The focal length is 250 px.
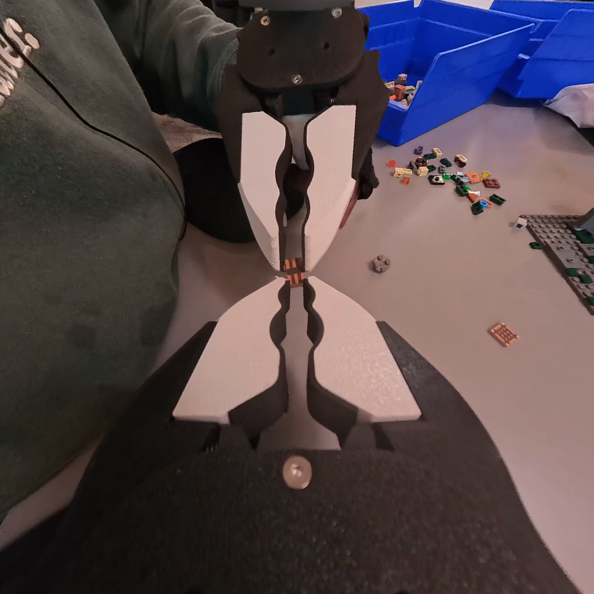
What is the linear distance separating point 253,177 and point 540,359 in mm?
247

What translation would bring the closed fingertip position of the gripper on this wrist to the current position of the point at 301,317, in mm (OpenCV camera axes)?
(3, 26, 62)

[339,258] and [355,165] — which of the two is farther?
[339,258]

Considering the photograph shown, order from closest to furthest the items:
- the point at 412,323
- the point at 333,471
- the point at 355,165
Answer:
the point at 333,471
the point at 355,165
the point at 412,323

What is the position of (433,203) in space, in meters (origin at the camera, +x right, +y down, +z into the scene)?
(0.161, -0.111, 0.294)

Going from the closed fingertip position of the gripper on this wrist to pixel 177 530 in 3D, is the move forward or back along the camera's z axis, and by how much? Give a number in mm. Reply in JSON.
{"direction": "back", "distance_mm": 102}

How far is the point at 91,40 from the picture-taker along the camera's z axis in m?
0.153

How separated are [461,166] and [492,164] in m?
0.048

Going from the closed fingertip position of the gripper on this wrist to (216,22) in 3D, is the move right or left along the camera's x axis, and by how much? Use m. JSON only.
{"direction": "left", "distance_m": 0.076}

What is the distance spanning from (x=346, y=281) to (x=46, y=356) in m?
0.200

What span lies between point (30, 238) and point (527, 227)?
1.341 feet

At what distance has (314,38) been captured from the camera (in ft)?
0.448

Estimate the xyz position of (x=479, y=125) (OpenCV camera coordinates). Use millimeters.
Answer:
(298, -279, 406)

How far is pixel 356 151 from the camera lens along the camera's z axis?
0.134 meters

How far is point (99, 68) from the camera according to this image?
0.154m

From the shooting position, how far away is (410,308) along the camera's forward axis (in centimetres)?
21.4

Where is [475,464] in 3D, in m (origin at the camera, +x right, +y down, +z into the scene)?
(0.039, 0.037, 0.054)

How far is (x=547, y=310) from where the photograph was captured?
216 millimetres

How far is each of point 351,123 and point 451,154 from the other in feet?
1.021

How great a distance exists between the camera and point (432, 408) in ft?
0.214

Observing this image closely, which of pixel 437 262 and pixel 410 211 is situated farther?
pixel 410 211

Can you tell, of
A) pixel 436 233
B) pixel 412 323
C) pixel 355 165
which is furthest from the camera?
pixel 436 233

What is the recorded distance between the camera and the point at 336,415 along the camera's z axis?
0.069m

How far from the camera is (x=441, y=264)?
0.795 ft

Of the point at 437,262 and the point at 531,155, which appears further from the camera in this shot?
the point at 531,155

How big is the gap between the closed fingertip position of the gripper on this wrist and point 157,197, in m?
0.132

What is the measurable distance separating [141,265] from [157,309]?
3.1 centimetres
